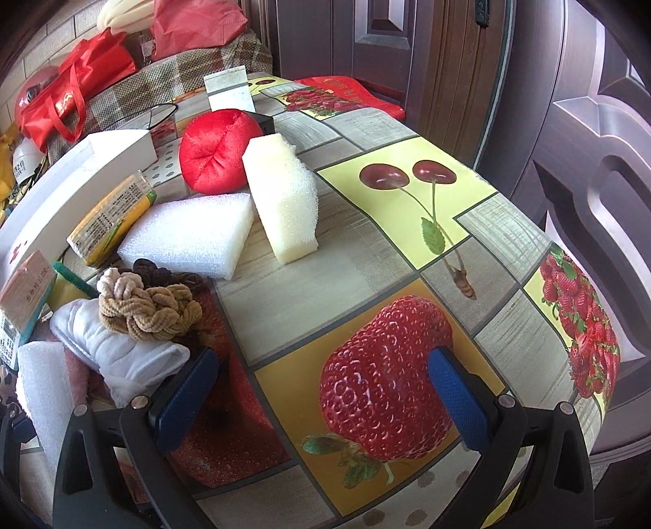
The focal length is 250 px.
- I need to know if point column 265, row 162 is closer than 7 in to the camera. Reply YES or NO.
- YES
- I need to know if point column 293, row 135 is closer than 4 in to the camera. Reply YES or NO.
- NO
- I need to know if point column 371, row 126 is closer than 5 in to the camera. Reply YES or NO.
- NO
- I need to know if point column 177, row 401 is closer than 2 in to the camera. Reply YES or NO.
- NO
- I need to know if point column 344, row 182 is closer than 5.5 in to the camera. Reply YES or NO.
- NO
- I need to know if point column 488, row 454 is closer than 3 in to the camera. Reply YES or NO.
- YES
